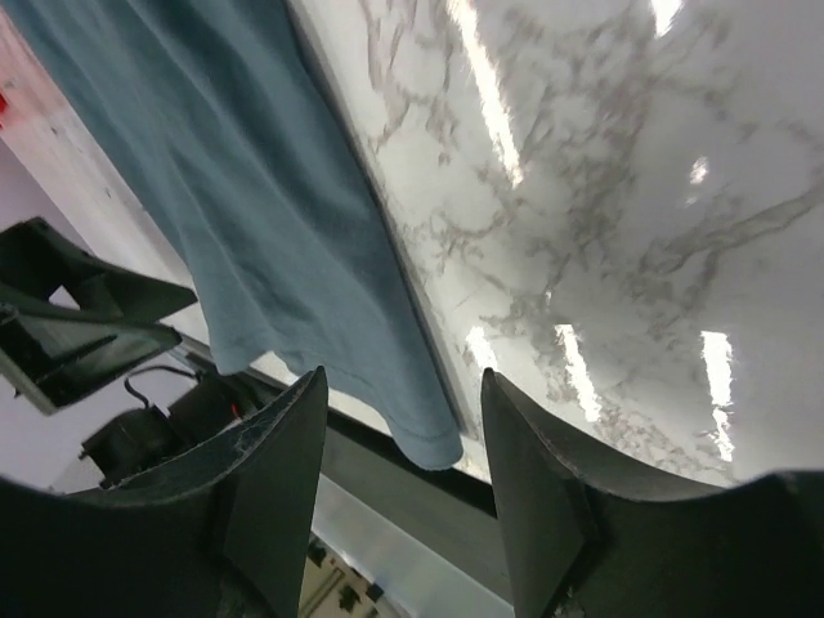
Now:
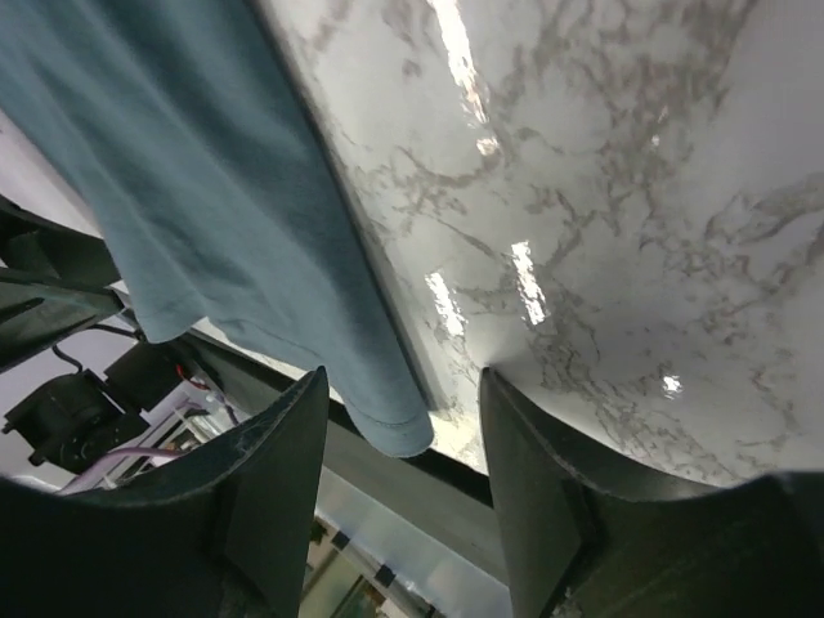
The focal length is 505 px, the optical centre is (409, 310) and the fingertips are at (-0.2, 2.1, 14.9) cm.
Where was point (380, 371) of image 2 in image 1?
[418, 388]
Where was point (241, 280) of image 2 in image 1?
[305, 315]
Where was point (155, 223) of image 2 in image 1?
[242, 268]
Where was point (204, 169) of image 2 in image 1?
[288, 226]
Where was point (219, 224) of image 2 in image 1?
[292, 269]
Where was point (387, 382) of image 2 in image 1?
[423, 399]
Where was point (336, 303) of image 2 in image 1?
[385, 329]
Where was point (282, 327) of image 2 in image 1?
[336, 357]
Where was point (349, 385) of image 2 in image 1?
[391, 403]
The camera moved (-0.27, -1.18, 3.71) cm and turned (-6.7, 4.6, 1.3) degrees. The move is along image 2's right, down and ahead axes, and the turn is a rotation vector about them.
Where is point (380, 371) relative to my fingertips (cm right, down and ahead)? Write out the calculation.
In image 1: (418, 388)
Lens distortion: small
Corrected for the turn = (418, 388) rotated by (6.7, -4.6, -1.3) degrees = (379, 329)
Shift in y = 329 − 371 = -42 px
Pixels from centre = 329 − 310 = 19 px
Depth = (focal length × move down − pixels from centre × move ahead) / shift = (505 × (-1.18) − 19 × 3.71) / (-42) = (-595.9 − 70.49) / (-42) = -666.39 / (-42) = 15.9 cm
Right of the camera = (x − centre x) × depth / focal length = (380 − 409) × 15.9 / 505 = -0.9 cm
Down from the camera = (y − centre y) × depth / focal length = (371 − 310) × 15.9 / 505 = 1.9 cm
From the fingertips = (right, down, depth) − fingertips = (-0.9, 1.9, 15.9) − (-0.2, 2.1, 14.9) = (-0.7, -0.2, 1.0) cm
Is that point where the fingertips would close? maybe
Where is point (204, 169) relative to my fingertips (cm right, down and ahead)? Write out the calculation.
In image 1: (288, 226)
Lens distortion: small
Corrected for the turn = (288, 226) rotated by (6.7, -4.6, -1.3) degrees = (238, 164)
Shift in x = 238 − 204 = 34 px
Pixels from centre = 238 − 409 = -171 px
Depth = (focal length × move right − pixels from centre × move ahead) / shift = (505 × (-0.27) − (-171) × 3.71) / 34 = (-136.35 − (-634.41)) / 34 = 498.06 / 34 = 14.6 cm
Right of the camera = (x − centre x) × depth / focal length = (204 − 409) × 14.6 / 505 = -5.9 cm
Down from the camera = (y − centre y) × depth / focal length = (169 − 310) × 14.6 / 505 = -4.1 cm
From the fingertips = (right, down, depth) − fingertips = (-5.9, -4.1, 14.6) − (-0.2, 2.1, 14.9) = (-5.7, -6.2, -0.3) cm
Is that point where the fingertips would close? no
